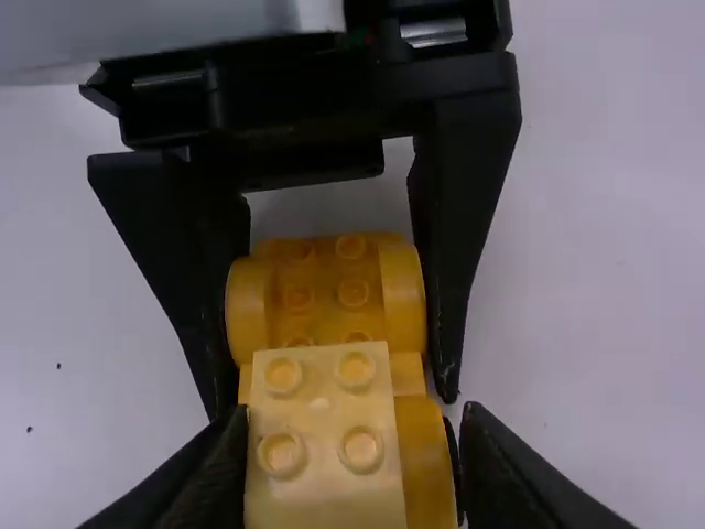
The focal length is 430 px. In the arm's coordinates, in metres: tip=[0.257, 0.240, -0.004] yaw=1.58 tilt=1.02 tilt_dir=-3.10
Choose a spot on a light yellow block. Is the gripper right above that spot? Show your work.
Light yellow block: at (324, 465)
Spot straight below the gripper: (356, 428)
Error right in the image ≈ -0.007 m
Error up in the image ≈ -0.008 m
Image right, in the arm's axes = (cos(yaw), sin(yaw)) = (cos(1.58), sin(1.58)) = (-0.009, 1.000)
Image up, in the arm's axes = (-sin(yaw), cos(yaw)) = (-1.000, -0.009)
Move = error right * image right + error up * image up = -0.007 * (-0.009, 1.000) + (-0.008) * (-1.000, -0.009) = (0.008, -0.007) m
Goal = tip + move = (0.257, 0.240) + (0.008, -0.007) = (0.265, 0.233) m
Length of the move = sqrt(0.008^2 + (-0.007)^2) = 0.011 m
Lined up (within 0.02 m)? 0.011 < 0.02, so yes
